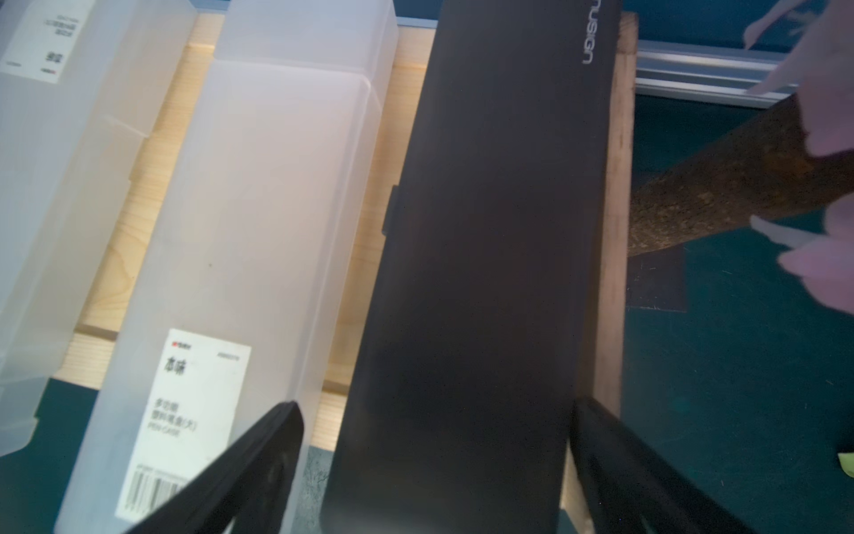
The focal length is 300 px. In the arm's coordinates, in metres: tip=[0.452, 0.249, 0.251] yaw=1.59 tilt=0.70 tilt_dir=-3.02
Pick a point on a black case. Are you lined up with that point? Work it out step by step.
Black case: pixel (511, 58)
Going straight down, the gripper lands at: (429, 421)
Offset right in the picture ≈ 0.033 m
Offset up in the picture ≈ 0.123 m
Picture right, in the arm's axes = (cos(yaw), sin(yaw)) = (cos(1.59), sin(1.59)) = (-0.019, 1.000)
Picture up, in the arm's axes = (-sin(yaw), cos(yaw)) = (-1.000, -0.019)
Move = offset right * picture right + offset up * picture up = 0.033 * (-0.019, 1.000) + 0.123 * (-1.000, -0.019) = (-0.124, 0.031) m
Goal = tip + move = (0.452, 0.249) + (-0.124, 0.031) = (0.328, 0.280) m
Distance to move = sqrt((-0.124)^2 + 0.031^2) = 0.128 m
Lined up (within 0.02 m)? 0.128 >= 0.02, so no
